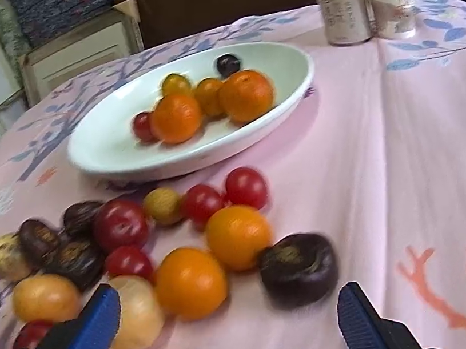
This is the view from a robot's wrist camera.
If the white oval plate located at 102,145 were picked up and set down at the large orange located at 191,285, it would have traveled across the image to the right.
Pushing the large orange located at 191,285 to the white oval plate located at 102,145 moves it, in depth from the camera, farther
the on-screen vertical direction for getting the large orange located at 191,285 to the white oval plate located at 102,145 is up
